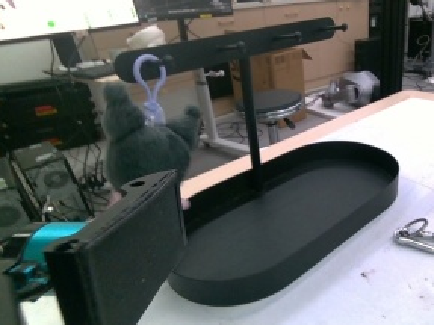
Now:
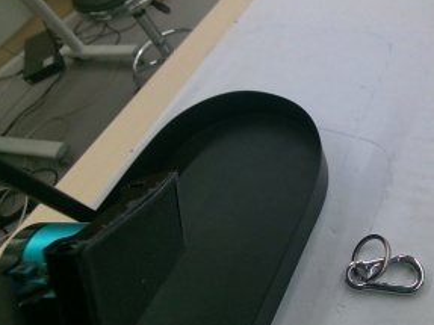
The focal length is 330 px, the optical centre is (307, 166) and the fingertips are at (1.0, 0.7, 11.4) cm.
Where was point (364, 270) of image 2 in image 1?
[407, 234]
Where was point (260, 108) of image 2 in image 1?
[356, 155]
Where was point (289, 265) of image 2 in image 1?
[358, 221]
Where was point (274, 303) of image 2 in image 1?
[343, 235]
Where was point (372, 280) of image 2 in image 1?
[411, 240]
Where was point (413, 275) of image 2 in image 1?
out of view
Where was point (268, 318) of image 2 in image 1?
[336, 240]
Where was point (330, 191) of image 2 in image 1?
[396, 202]
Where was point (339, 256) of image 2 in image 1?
[392, 229]
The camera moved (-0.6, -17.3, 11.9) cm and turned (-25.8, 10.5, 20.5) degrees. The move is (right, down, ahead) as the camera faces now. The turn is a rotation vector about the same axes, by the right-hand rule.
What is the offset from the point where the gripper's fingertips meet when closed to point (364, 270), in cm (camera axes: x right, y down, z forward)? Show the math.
Same point in image 1: (407, 234)
Lens distortion: small
Corrected for the turn = (407, 234) rotated by (25.8, -10.5, -20.5) degrees = (336, 57)
Disparity in y = 57 - 270 = -213 px
Pixels from centre = 57 - 166 = -109 px
Depth = (focal length * move down - pixels from centre * move ahead) / disparity = (330 * (-17.3) - (-109) * 11.9) / (-213) = (-5709 - (-1297.1)) / (-213) = -4411.9 / (-213) = 20.7 cm
Right of the camera = (x - centre x) * depth / focal length = (364 - 307) * 20.7 / 330 = 3.6 cm
Down from the camera = (y - centre y) * depth / focal length = (270 - 166) * 20.7 / 330 = 6.5 cm
Offset = (right, down, depth) - fingertips = (3.6, 6.5, 20.7) - (1.0, 0.7, 11.4) = (2.6, 5.8, 9.3) cm
Is that point where the fingertips would close? no
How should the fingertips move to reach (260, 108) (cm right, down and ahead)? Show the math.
Same point in image 1: (356, 155)
Lens distortion: small
Corrected for the turn = (356, 155) rotated by (25.8, -10.5, -20.5) degrees = (261, -11)
Disparity in y = -11 - 108 = -119 px
Pixels from centre = -11 - 166 = -177 px
Depth = (focal length * move down - pixels from centre * move ahead) / disparity = (330 * (-17.3) - (-177) * 11.9) / (-119) = (-5709 - (-2106.3)) / (-119) = -3602.7 / (-119) = 30.3 cm
Right of the camera = (x - centre x) * depth / focal length = (260 - 307) * 30.3 / 330 = -4.3 cm
Down from the camera = (y - centre y) * depth / focal length = (108 - 166) * 30.3 / 330 = -5.3 cm
Offset = (right, down, depth) - fingertips = (-4.3, -5.3, 30.3) - (1.0, 0.7, 11.4) = (-5.3, -6.0, 18.9) cm
Is that point where the fingertips would close? no
